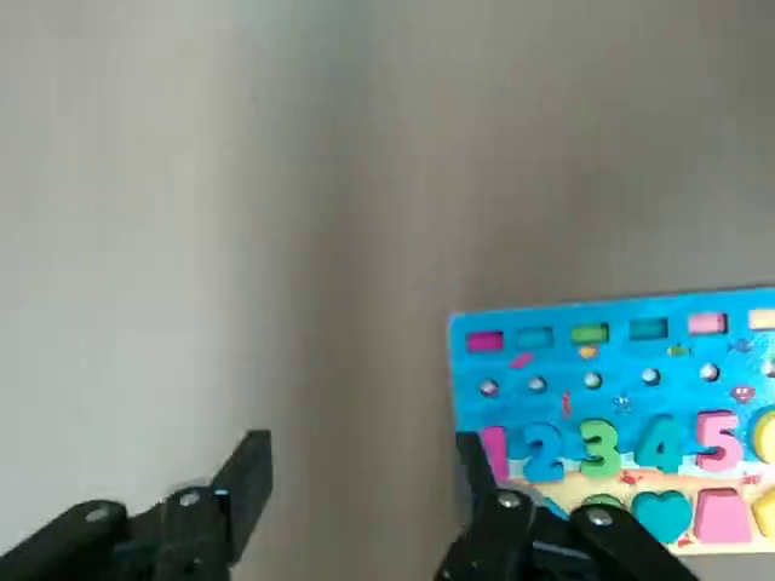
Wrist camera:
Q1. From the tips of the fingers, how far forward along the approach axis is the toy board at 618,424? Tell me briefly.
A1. 16.3 centimeters from the fingertips.

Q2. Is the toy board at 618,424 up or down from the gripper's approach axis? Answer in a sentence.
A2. It's down.

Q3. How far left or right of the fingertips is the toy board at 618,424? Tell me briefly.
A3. From here, 16.3 centimeters to the right.

